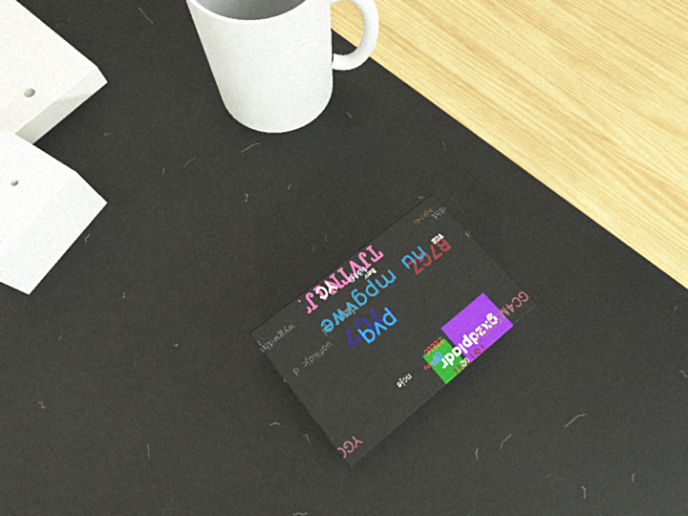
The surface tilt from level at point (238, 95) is 90°.
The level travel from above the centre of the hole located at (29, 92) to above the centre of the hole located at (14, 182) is 4 in.
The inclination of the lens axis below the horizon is 71°.
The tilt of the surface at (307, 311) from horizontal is 0°.
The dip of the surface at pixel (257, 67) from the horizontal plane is 90°.
